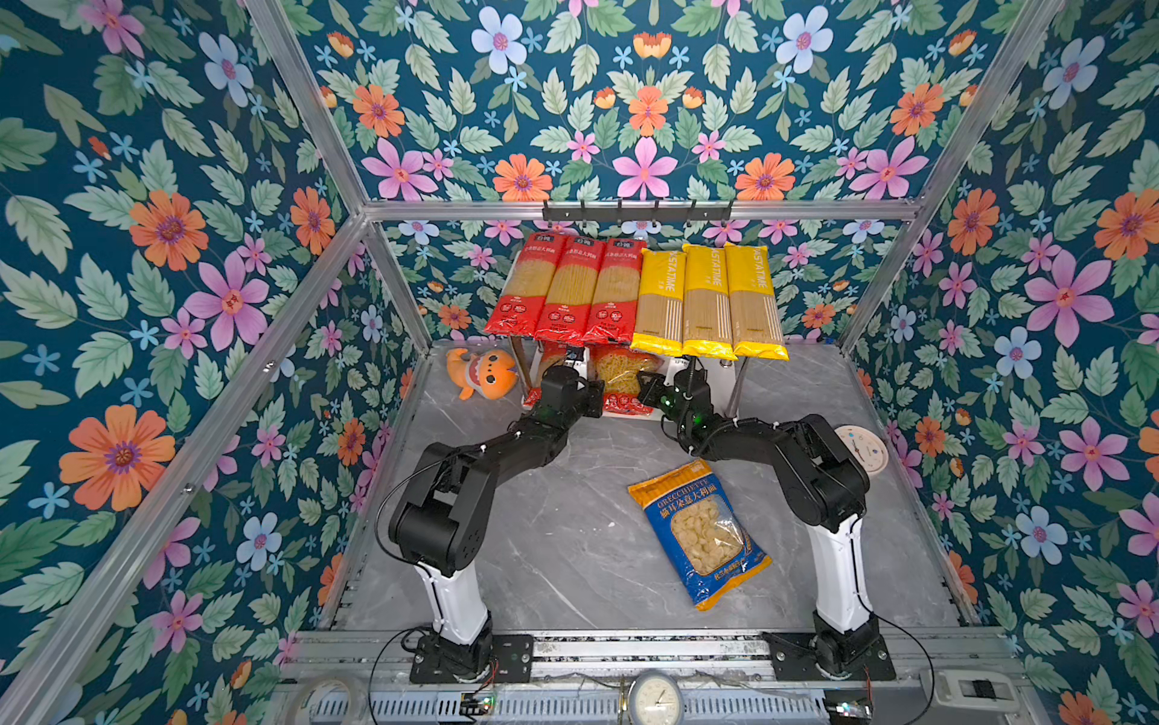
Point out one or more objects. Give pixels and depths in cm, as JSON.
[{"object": "yellow spaghetti box front", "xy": [707, 309], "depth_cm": 76.6}, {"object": "yellow spaghetti box back", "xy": [658, 328], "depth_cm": 74.1}, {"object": "yellow spaghetti box hidden", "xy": [757, 333], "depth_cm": 72.4}, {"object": "aluminium base rail", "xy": [728, 676], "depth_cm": 74.3}, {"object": "orange plush toy", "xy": [492, 373], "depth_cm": 105.1}, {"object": "grey control box", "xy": [952, 687], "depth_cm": 70.3}]
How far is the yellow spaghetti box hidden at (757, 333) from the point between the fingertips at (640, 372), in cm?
33.5
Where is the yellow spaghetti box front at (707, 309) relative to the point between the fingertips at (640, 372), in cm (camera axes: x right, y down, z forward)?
10.1, -10.3, -23.9
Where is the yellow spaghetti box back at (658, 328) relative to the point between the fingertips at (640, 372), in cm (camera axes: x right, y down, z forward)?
1.4, -6.7, -26.4
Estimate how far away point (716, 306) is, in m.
0.771
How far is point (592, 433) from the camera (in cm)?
105.2
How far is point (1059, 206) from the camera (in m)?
0.672
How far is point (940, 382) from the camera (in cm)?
92.4
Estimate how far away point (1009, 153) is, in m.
0.752
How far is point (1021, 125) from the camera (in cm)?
73.6
